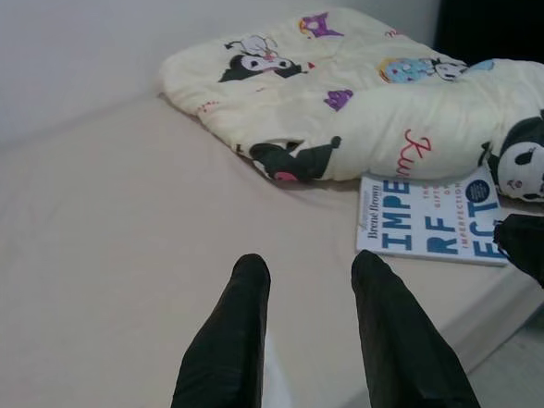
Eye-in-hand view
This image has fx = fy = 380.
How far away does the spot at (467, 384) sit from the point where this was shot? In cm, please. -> 6.2 centimetres
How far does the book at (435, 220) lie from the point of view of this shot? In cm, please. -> 53.8 centimetres
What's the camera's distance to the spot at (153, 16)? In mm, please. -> 881 millimetres
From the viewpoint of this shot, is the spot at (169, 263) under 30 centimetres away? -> Nope
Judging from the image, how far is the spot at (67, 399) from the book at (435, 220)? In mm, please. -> 527 millimetres
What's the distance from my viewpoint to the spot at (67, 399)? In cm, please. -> 43.8 centimetres
